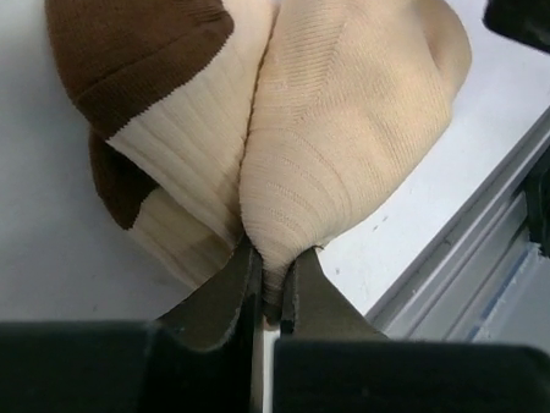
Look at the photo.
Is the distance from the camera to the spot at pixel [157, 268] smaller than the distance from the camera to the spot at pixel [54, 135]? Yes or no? no
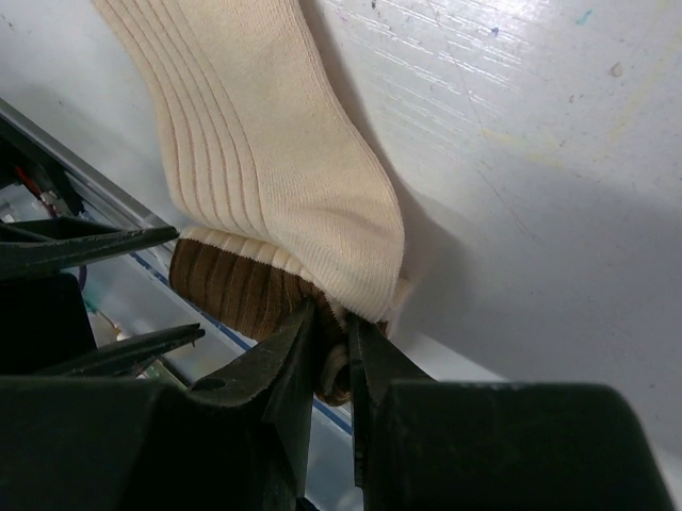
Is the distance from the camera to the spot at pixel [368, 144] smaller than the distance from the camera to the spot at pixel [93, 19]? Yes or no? yes
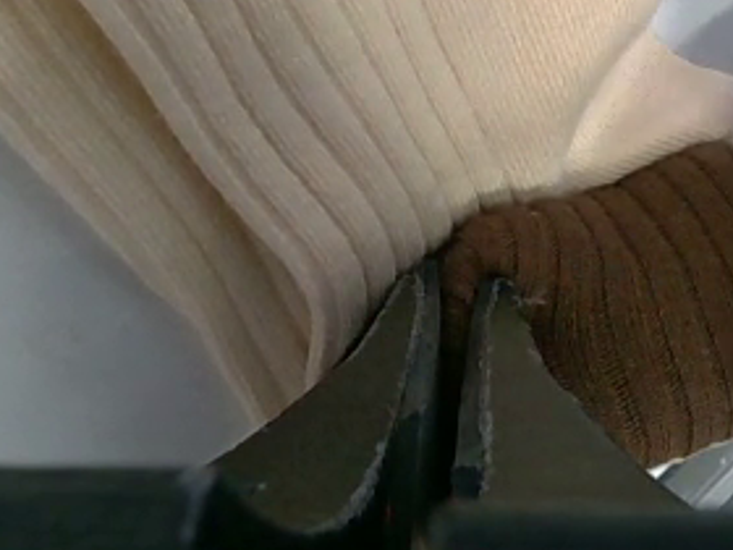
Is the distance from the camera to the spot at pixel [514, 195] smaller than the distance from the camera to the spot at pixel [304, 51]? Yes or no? no
